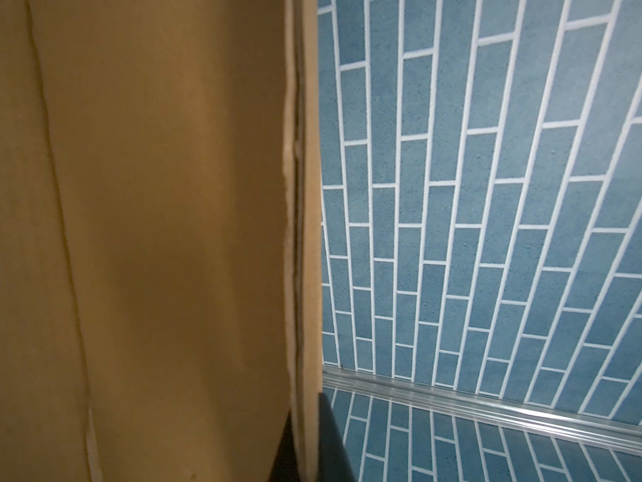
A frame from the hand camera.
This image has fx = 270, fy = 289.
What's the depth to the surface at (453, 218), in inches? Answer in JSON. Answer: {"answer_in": 16.9}
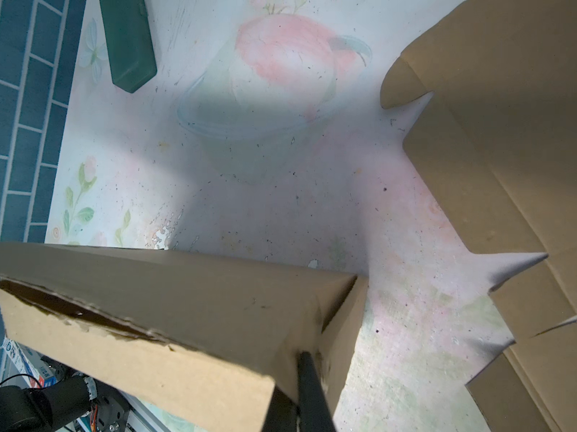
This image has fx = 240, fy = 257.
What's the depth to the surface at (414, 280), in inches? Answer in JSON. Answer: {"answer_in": 9.1}
